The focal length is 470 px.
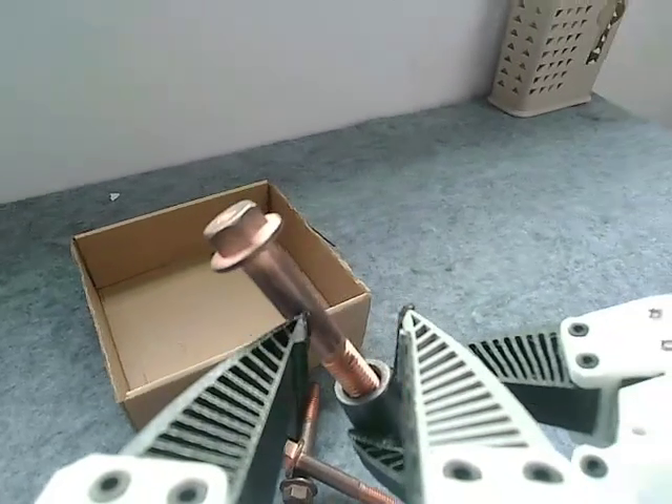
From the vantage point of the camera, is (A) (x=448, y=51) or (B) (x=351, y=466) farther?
(A) (x=448, y=51)

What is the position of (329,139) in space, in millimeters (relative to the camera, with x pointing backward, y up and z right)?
(-556, 132, -8)

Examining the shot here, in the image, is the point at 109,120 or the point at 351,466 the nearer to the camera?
the point at 351,466

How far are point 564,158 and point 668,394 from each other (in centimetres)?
50.0

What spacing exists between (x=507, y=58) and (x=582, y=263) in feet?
1.027

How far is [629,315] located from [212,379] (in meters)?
0.108

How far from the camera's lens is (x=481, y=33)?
0.586m

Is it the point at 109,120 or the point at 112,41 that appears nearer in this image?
the point at 112,41

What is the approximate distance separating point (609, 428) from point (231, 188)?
1.336 ft

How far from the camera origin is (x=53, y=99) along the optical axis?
16.04 inches

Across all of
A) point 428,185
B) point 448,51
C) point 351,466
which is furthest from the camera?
point 448,51

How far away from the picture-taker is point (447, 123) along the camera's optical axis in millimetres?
600

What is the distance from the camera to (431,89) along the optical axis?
60.5 centimetres

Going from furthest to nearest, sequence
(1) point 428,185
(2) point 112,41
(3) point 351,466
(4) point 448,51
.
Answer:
(4) point 448,51 → (1) point 428,185 → (2) point 112,41 → (3) point 351,466

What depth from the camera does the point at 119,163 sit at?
470 millimetres

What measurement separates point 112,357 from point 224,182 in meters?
0.236

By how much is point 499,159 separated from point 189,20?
351 millimetres

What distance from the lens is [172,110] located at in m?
0.463

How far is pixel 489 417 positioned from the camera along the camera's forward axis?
0.091 metres

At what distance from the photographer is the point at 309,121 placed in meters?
0.546

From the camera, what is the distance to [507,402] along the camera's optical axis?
91 millimetres

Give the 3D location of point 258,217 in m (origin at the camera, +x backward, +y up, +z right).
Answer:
(-0.111, 0.008, -0.018)

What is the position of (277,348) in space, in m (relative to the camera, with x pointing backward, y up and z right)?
(-0.109, -0.022, -0.013)
